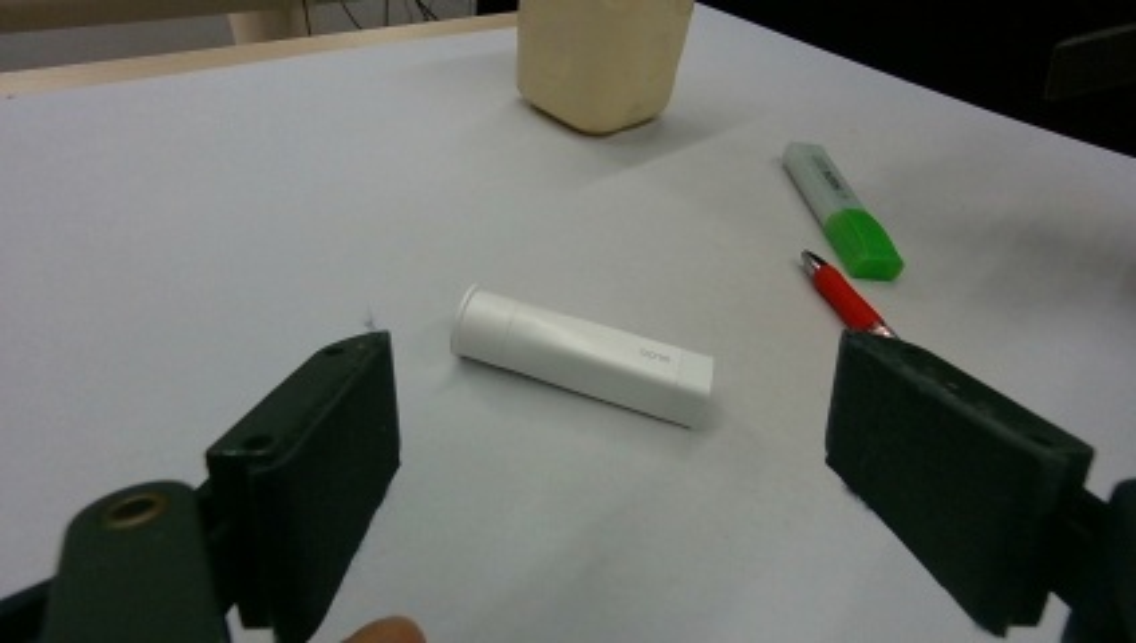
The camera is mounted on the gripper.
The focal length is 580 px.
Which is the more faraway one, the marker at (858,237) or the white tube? marker
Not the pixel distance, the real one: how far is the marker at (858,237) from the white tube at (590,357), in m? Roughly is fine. 0.17
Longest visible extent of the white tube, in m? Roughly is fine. 0.09
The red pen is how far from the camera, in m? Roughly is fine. 0.25
